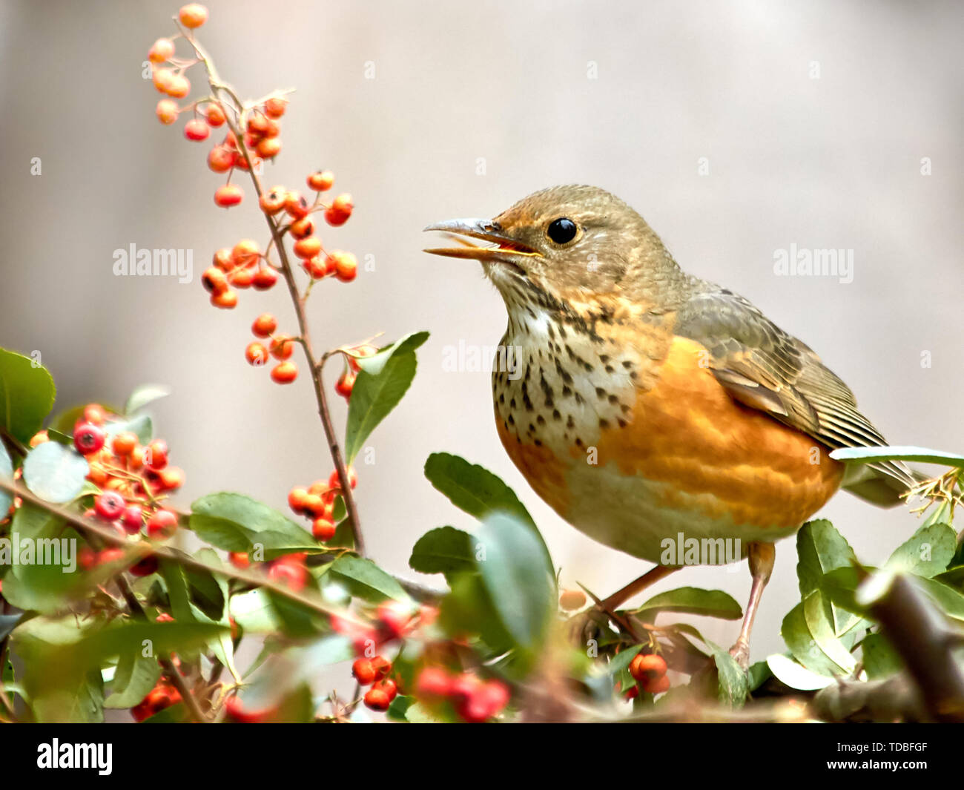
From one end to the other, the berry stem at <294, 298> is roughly 12.2 cm.
